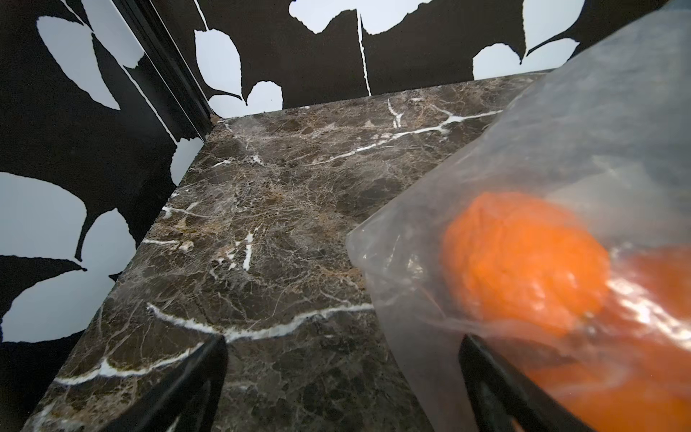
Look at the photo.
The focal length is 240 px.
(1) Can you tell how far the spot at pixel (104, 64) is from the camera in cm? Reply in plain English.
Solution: 29.2 centimetres from the camera.
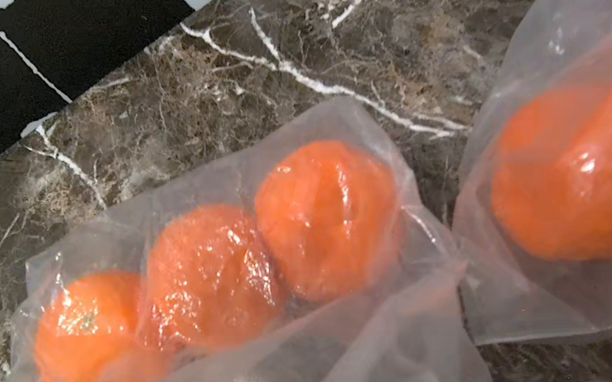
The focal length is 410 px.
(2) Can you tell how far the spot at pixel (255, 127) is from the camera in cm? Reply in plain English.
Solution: 30.9 centimetres from the camera.
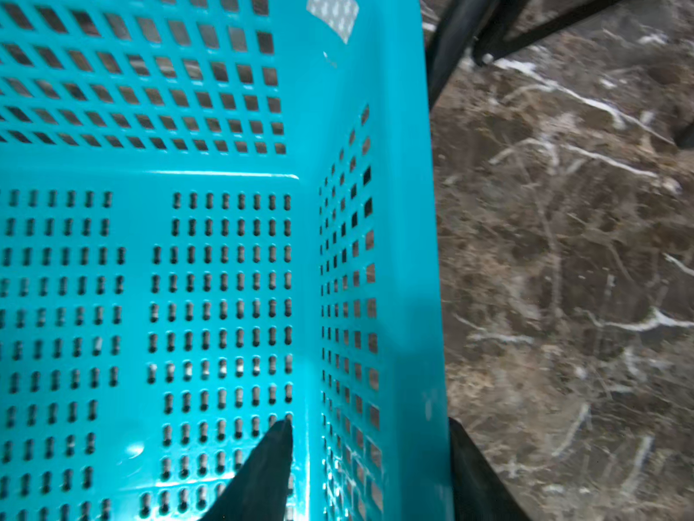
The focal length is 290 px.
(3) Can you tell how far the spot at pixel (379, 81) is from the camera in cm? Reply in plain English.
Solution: 8.7 centimetres from the camera.
